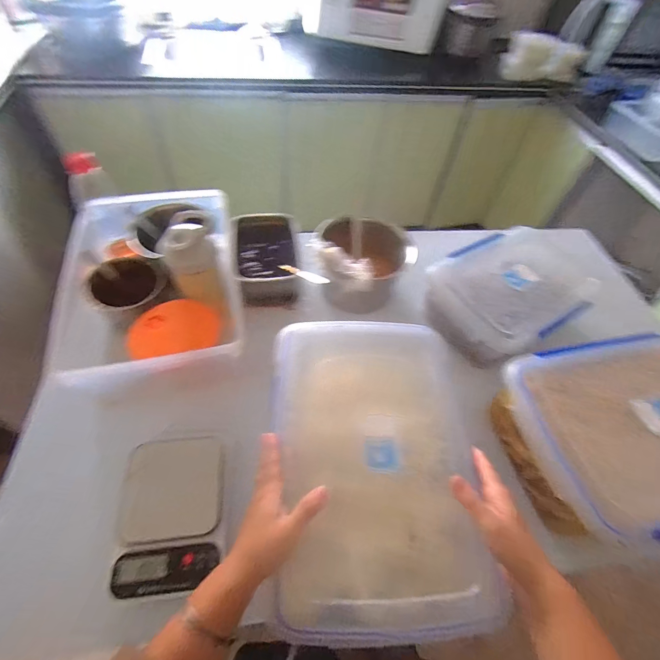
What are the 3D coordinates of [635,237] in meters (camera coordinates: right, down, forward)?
(1.133, -0.344, 1.275)

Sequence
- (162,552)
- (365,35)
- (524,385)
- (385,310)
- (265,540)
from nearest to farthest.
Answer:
1. (265,540)
2. (162,552)
3. (524,385)
4. (385,310)
5. (365,35)

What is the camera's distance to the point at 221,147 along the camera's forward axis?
1.562 meters

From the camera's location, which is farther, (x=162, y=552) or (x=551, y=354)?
(x=551, y=354)

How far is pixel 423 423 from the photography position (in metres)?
0.434

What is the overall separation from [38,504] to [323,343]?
0.435 m

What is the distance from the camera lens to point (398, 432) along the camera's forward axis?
42.9cm

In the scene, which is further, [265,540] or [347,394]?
[347,394]

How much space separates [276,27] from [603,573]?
8.010 feet

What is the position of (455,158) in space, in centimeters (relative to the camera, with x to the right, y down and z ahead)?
(64.0, -87.4, 175.4)

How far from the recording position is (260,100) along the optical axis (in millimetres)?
1503

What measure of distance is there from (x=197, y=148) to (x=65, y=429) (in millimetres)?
1422

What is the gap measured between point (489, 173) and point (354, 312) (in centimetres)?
157.8

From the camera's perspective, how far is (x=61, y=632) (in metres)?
0.988

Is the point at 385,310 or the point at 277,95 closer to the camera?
the point at 385,310

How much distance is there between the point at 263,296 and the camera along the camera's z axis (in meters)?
0.679

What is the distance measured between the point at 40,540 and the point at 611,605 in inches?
61.91

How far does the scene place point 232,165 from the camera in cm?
161.5

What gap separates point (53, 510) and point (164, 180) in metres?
1.423

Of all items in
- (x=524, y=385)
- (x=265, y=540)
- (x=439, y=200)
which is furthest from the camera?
(x=439, y=200)

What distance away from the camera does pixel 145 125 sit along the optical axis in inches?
54.42

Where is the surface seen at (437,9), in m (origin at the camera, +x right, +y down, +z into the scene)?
(0.416, -1.247, 1.338)

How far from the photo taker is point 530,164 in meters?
1.756
